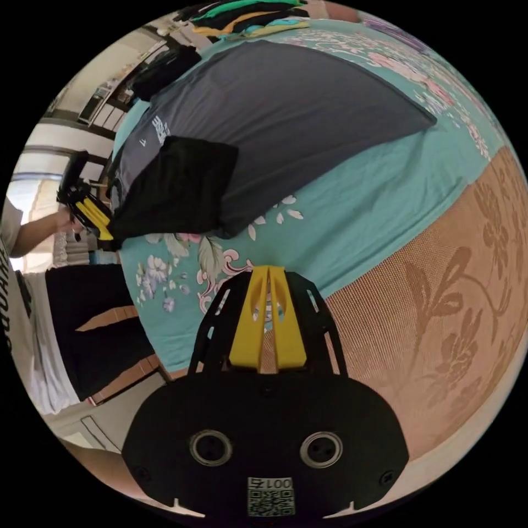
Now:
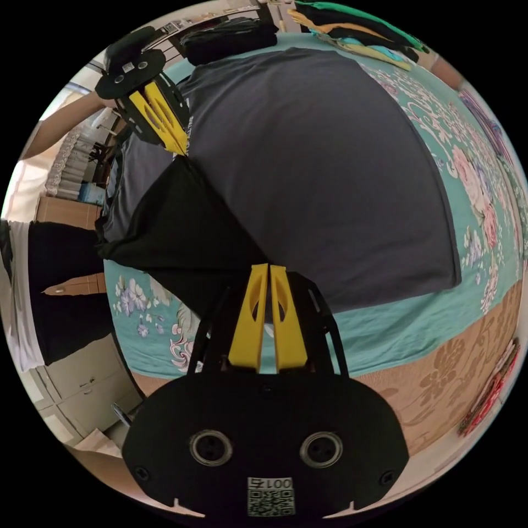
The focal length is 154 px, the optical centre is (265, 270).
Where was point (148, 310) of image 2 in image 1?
[170, 276]
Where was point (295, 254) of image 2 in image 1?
[281, 142]
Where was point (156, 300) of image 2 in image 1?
[176, 259]
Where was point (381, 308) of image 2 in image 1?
[384, 152]
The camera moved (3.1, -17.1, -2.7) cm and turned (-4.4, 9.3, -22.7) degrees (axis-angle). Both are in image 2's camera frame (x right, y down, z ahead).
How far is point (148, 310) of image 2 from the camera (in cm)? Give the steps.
Match in image 1: (170, 276)
Lens distortion: too large to triangulate
Depth ~ 26.1 cm
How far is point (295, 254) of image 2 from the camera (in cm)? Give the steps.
Match in image 1: (281, 142)
Lens distortion: too large to triangulate
Depth ~ 21.1 cm
